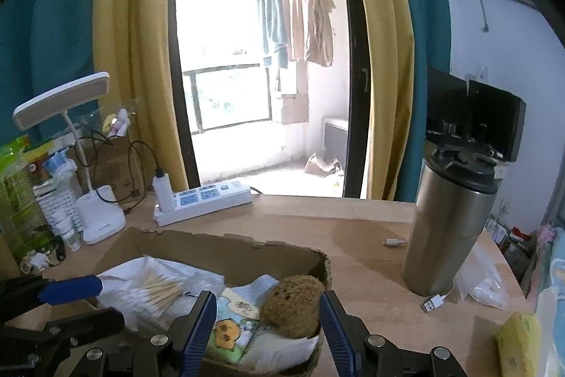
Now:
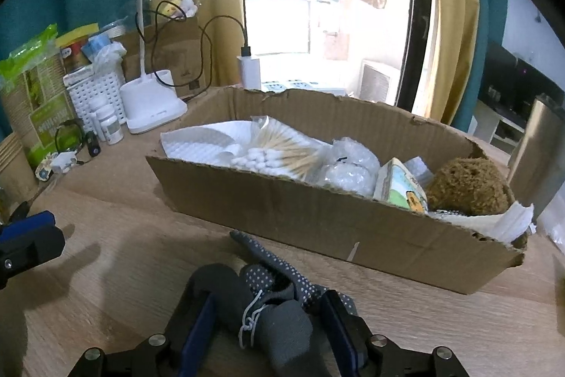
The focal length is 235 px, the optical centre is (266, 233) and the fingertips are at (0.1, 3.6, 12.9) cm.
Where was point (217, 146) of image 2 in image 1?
[120, 281]
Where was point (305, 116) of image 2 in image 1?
[179, 249]
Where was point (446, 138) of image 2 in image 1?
[289, 254]
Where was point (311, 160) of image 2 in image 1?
[174, 291]
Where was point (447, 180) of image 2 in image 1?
[268, 303]
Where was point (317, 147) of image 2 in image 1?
[181, 279]
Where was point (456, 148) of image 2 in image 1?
[301, 261]
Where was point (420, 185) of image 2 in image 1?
[255, 304]
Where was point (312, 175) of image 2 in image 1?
[169, 306]
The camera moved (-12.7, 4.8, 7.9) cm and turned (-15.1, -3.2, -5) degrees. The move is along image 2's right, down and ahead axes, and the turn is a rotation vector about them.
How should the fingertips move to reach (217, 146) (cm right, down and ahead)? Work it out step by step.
In image 1: (120, 281)
Lens distortion: too large to triangulate
Depth by eye ≈ 17.0 cm
Right of the camera ≈ -3.8 cm
Down from the camera ≈ -6.7 cm
From the fingertips = (right, down, depth) - fingertips = (-3.8, -6.7, 17.0) - (0.1, 3.6, 12.9) = (-3.9, -10.3, 4.1) cm
Is that point where the fingertips would close? no
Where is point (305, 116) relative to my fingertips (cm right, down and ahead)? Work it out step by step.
In image 1: (179, 249)
Lens distortion: too large to triangulate
Depth by eye ≈ 19.9 cm
Right of the camera ≈ 3.7 cm
Down from the camera ≈ -11.0 cm
From the fingertips = (right, down, depth) - fingertips = (3.7, -11.0, 19.9) - (0.1, 3.6, 12.9) = (3.6, -14.6, 7.0) cm
Is that point where the fingertips would close? no
